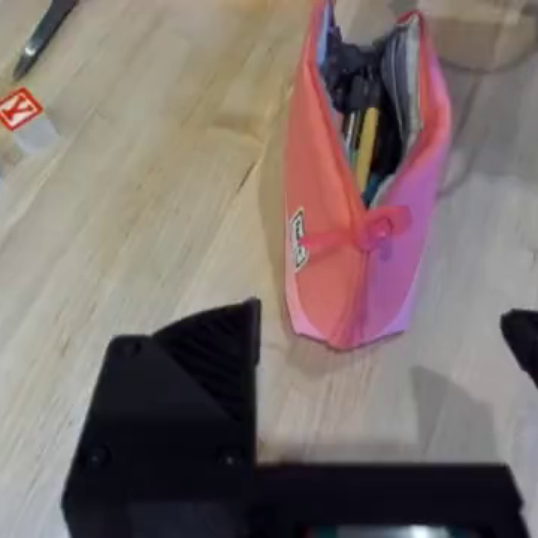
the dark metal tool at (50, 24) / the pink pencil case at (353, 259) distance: 14.0 inches.
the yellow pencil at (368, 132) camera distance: 14.9 inches.
